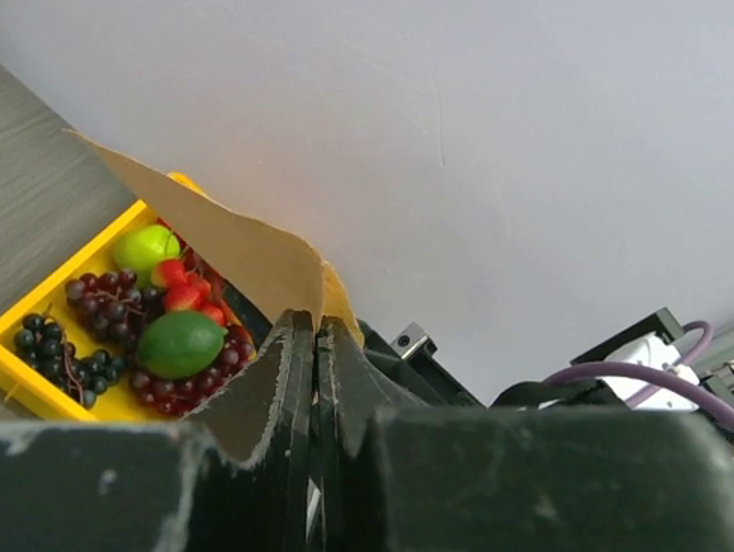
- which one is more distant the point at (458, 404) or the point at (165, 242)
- The point at (165, 242)
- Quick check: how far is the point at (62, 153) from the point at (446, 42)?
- 19.7 in
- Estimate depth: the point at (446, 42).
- 26.8 in
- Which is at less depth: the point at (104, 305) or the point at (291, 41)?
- The point at (104, 305)
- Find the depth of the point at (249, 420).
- 3.1 in
